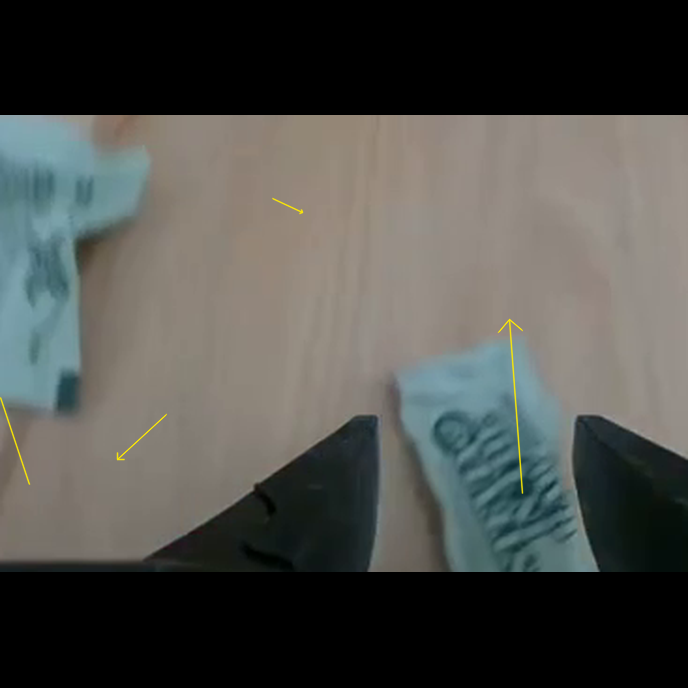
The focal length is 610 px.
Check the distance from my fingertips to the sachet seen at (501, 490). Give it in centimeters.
I estimate 1.4 cm.
